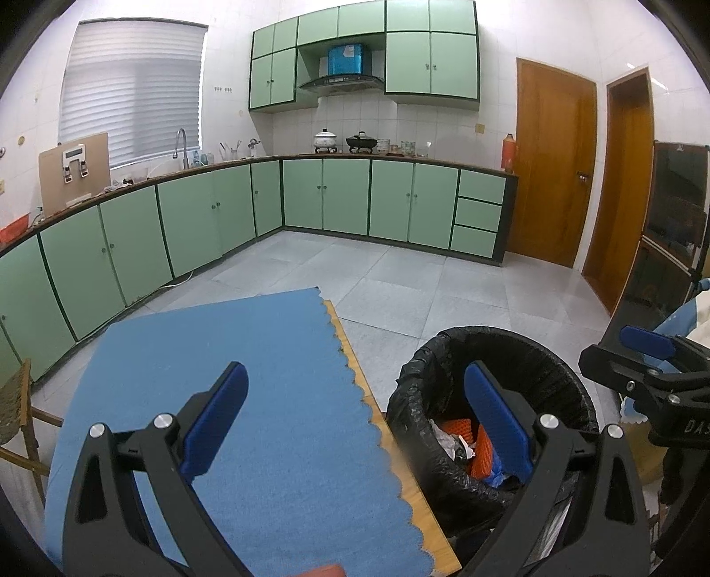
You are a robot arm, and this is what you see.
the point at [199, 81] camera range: 1.66 metres
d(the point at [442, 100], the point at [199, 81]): 2.25 metres
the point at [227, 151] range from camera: 2.32 metres
